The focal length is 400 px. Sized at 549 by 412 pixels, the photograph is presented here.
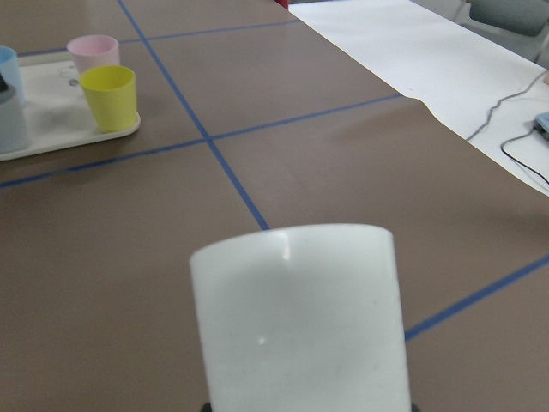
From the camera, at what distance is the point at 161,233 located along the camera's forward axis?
461 millimetres

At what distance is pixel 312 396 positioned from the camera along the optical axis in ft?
0.385

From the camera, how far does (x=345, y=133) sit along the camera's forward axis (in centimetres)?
62.6

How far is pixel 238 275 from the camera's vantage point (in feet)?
0.400

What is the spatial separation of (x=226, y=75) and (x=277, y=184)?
28.5cm

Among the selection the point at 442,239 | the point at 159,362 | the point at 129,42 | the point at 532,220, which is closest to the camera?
the point at 159,362

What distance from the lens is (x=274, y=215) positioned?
1.624 ft

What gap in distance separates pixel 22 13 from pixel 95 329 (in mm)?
756

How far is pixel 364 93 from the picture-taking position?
71.3 centimetres

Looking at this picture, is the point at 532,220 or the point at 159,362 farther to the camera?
the point at 532,220

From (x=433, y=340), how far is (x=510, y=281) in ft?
0.443

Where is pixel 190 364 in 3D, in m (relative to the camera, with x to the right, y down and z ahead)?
(-0.077, 0.146, 0.362)

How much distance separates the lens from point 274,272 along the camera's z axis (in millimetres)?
119

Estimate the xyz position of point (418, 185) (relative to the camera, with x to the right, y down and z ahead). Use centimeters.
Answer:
(20.0, -2.7, 55.7)

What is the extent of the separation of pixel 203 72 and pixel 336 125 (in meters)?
0.264

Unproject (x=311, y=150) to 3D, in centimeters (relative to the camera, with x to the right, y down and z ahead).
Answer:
(5.4, -8.0, 58.8)

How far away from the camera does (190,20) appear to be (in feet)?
2.818

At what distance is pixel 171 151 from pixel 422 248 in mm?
358

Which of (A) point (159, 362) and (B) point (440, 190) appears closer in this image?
(A) point (159, 362)

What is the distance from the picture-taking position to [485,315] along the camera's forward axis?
0.425 metres

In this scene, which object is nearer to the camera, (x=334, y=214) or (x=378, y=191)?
(x=334, y=214)

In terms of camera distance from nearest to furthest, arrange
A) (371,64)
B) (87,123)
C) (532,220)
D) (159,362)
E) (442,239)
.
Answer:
(159,362) → (442,239) → (532,220) → (87,123) → (371,64)

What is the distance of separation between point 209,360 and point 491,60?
123.1cm
